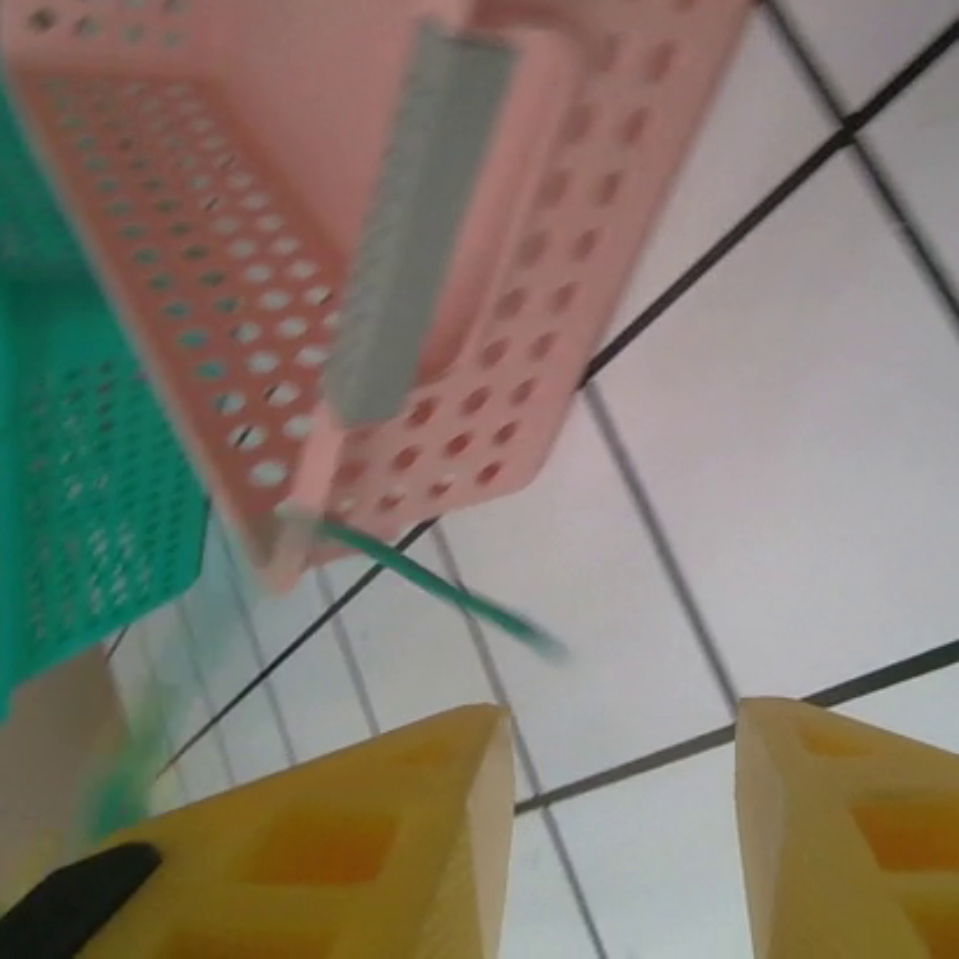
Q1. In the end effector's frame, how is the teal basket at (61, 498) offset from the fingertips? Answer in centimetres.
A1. Move 23.7 centimetres to the left, 13.8 centimetres down and 26.7 centimetres forward.

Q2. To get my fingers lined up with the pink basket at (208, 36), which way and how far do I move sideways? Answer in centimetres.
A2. Estimate: 17.3 centimetres to the left.

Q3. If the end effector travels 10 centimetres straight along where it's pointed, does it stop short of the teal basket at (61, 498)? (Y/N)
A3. Y

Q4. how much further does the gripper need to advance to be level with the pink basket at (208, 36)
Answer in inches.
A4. 13.9 inches ahead.

